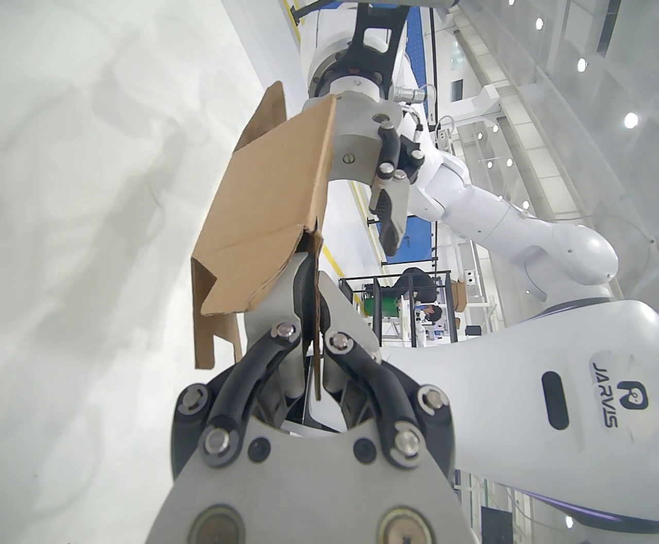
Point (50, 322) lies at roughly 6.2 in from the camera.
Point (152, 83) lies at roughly 9.4 in from the camera.
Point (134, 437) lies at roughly 7.9 in from the camera.
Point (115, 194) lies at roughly 8.1 in from the camera.
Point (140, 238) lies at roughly 8.9 in from the camera.
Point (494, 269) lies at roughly 178.3 in from the camera.
